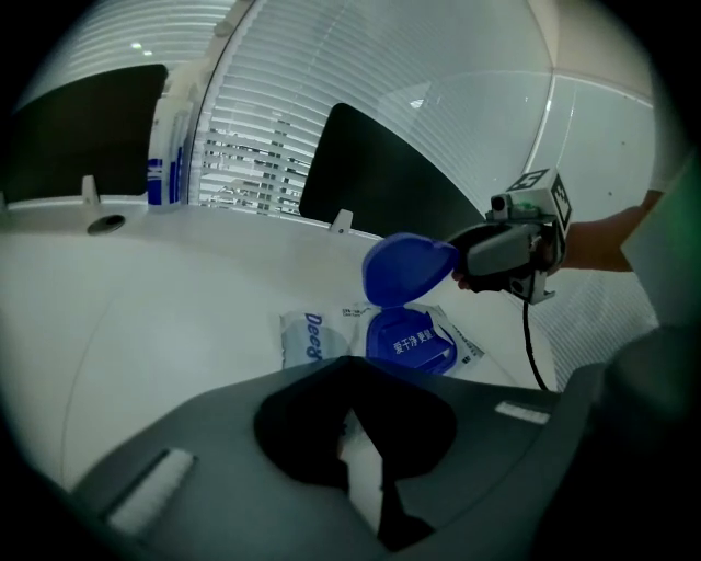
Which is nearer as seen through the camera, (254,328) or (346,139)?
(254,328)

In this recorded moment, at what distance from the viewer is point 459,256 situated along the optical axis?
14.1cm

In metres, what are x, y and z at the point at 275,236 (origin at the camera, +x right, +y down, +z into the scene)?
(-0.125, -0.071, 0.256)

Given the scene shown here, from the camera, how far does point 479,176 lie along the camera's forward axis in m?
0.47

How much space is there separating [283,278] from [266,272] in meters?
0.02

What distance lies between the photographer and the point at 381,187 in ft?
1.16

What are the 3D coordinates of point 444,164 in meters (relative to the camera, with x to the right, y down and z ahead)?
(0.277, -0.339, 0.396)

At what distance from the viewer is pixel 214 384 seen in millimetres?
74

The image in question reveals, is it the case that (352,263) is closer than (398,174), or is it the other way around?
(352,263)

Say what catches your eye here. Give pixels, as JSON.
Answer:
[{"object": "blue lid", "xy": [408, 268]}, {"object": "pack", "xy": [318, 335]}, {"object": "white desk", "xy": [165, 296]}]

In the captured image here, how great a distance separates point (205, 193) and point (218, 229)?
12.8 cm

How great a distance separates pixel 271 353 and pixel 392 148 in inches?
16.44

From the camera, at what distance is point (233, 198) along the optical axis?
273 millimetres

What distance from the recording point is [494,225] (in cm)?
15.5

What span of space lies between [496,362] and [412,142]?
49.8cm

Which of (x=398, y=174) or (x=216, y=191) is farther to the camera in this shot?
(x=398, y=174)

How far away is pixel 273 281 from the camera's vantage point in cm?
17.2

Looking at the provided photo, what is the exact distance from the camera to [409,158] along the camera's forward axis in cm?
32.7
